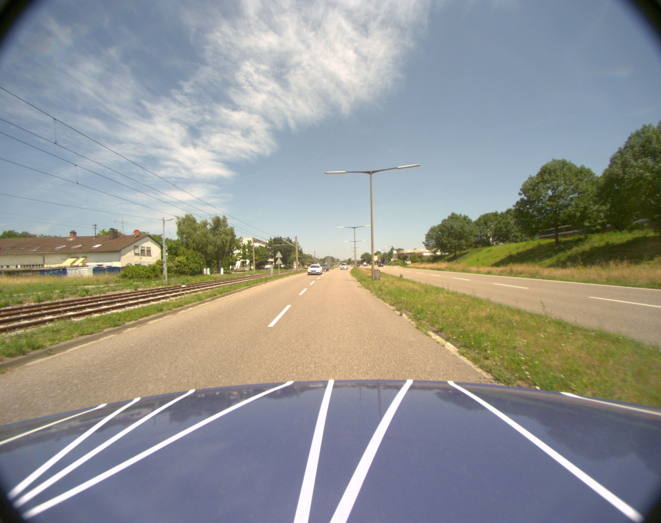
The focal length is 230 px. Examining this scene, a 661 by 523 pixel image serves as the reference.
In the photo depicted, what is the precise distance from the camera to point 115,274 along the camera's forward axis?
92.0 ft

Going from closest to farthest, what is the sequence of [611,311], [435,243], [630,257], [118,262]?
[611,311], [630,257], [118,262], [435,243]

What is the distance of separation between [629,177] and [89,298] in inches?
1478

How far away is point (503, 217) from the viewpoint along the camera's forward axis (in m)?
51.5

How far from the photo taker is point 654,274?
11.5 m

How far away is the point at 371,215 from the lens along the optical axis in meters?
18.1

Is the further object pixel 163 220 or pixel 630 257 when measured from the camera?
pixel 163 220

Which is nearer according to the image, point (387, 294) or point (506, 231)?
point (387, 294)

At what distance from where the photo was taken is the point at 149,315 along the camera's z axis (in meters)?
7.06

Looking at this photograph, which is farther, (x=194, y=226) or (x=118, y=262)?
(x=194, y=226)

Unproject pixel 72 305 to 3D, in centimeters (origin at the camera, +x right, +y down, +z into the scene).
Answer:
(-1270, 203, 1135)

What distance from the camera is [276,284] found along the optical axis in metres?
18.7

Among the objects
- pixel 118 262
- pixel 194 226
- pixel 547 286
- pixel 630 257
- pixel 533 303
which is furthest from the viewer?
pixel 194 226

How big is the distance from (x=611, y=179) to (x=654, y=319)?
75.2 ft

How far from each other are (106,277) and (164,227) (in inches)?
324

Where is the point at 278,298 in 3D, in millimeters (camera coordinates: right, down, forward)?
(-2614, 1693, 11415)

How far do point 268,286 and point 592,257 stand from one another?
97.1 feet

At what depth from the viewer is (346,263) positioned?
68693 millimetres

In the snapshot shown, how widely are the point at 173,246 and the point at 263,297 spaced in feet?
241

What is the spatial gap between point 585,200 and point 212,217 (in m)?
55.6

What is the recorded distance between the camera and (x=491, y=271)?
24234 mm

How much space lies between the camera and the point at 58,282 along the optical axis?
23.4 meters

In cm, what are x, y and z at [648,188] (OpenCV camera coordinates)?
(2344, -560, 1716)
